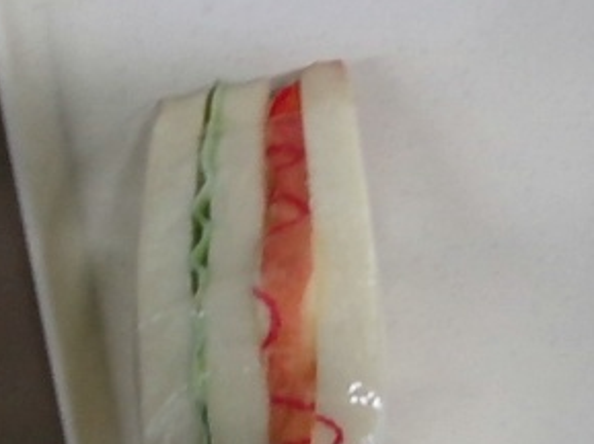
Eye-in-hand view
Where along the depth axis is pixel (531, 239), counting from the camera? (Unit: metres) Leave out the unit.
0.217
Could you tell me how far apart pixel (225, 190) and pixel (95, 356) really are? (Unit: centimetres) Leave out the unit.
8.8
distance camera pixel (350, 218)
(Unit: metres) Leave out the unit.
0.143
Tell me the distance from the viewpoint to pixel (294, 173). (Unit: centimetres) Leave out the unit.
14.8
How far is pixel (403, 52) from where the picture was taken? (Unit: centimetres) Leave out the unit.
20.0
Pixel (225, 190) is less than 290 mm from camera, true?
yes
